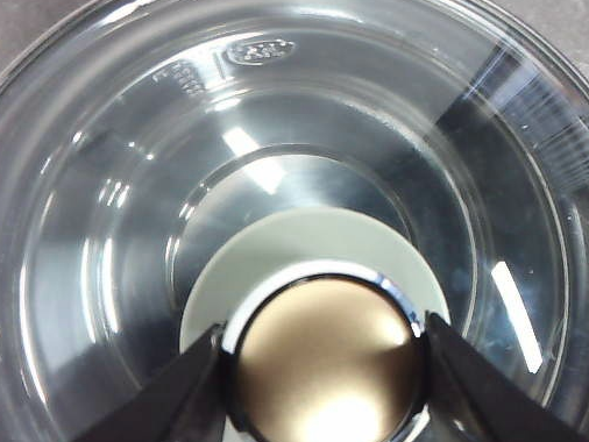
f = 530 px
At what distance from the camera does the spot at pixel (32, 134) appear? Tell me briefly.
About 18.4 cm from the camera.
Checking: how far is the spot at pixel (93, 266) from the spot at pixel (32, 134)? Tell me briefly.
Around 7.2 cm, point to point.
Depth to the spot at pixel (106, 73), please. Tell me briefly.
18.5 cm from the camera.
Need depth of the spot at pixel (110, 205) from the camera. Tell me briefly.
I'd say 23.7 cm.
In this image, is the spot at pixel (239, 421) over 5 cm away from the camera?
yes
